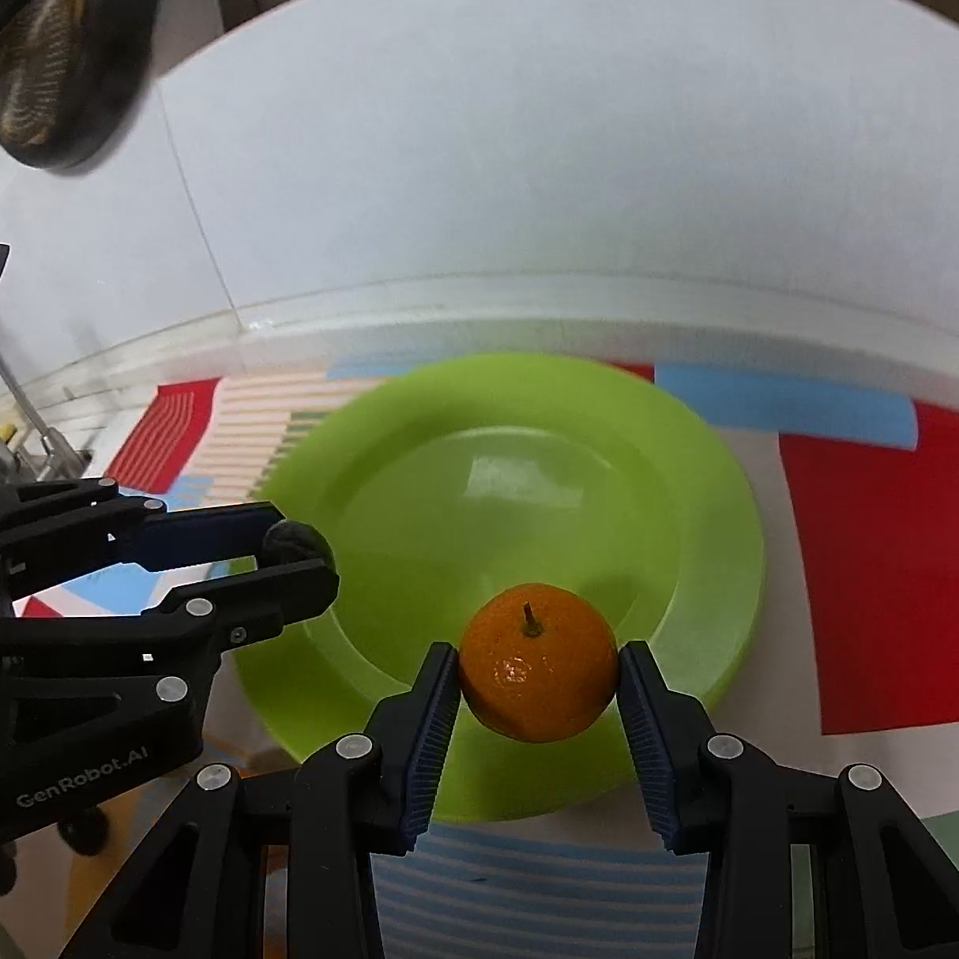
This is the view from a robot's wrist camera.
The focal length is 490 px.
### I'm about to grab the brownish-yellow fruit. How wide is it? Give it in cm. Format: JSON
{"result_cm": 3.7}

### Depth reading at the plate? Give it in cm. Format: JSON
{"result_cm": 21.5}

